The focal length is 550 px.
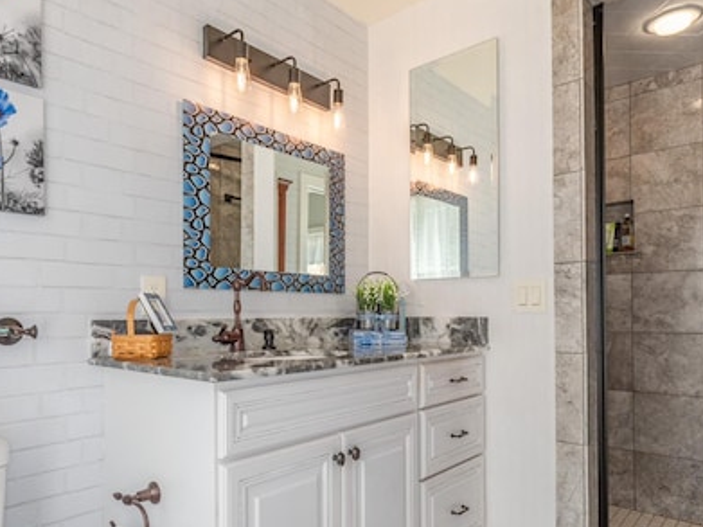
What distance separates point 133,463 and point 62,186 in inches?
31.9

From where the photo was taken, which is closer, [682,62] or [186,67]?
[186,67]

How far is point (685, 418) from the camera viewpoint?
9.56ft

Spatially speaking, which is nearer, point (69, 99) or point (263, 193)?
point (69, 99)

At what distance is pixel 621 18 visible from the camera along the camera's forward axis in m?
2.62

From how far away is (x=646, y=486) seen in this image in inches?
117

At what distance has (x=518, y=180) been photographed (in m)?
2.25

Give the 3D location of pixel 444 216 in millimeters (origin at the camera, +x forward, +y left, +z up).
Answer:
(2432, -400, 194)

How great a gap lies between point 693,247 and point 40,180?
3.02 m

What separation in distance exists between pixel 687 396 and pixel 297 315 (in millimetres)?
2155

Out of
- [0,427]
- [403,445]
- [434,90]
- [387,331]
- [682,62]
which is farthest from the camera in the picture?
[682,62]

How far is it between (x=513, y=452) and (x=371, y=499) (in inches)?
31.4

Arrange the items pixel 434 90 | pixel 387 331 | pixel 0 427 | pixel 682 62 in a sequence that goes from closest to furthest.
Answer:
pixel 0 427
pixel 387 331
pixel 434 90
pixel 682 62

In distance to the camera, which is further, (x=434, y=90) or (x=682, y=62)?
(x=682, y=62)

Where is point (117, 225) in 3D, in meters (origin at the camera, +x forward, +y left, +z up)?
(1.66, 0.72, 0.11)

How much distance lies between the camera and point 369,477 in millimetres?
1613

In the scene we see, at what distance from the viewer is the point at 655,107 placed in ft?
10.4

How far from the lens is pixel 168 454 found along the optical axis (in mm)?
1334

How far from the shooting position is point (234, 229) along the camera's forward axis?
2.02m

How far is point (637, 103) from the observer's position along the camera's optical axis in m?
3.23

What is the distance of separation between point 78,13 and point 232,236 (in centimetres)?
82

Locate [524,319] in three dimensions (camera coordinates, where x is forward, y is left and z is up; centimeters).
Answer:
(217, -67, -23)

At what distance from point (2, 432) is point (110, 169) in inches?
31.8
